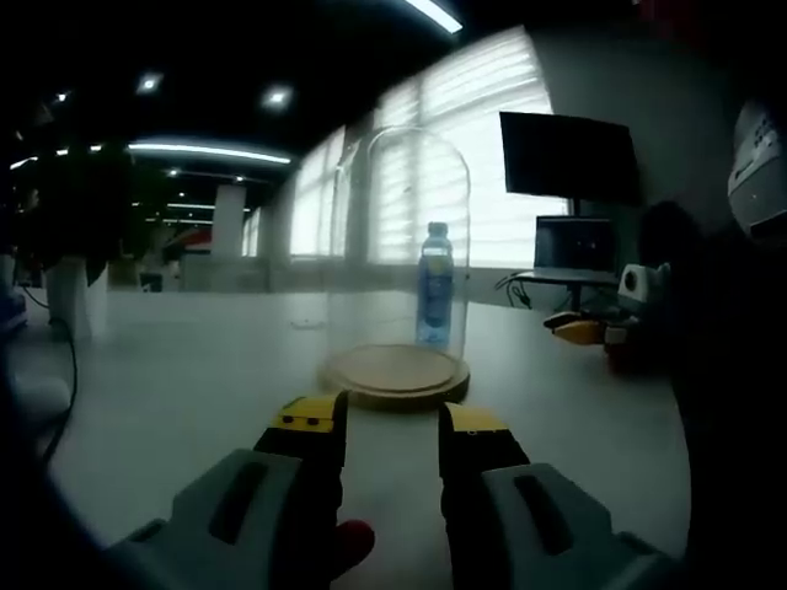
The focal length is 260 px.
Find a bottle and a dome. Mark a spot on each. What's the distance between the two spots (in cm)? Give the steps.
Bottle: at (433, 289), depth ≈ 25.6 cm
Dome: at (406, 246), depth ≈ 25.1 cm
Difference in the image plane ≈ 5.0 cm
Depth difference = 25.6 - 25.1 = 0.5 cm
Straight-line distance = √(difference in the image plane² + depth difference²) = √(5.0² + 0.5²) = 5.0 cm
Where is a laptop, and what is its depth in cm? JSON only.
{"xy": [572, 252], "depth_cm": 91.0}
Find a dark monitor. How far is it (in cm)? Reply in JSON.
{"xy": [569, 157], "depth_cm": 78.9}
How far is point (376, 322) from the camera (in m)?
0.262
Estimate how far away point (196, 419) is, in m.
0.143
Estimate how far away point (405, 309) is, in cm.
25.9
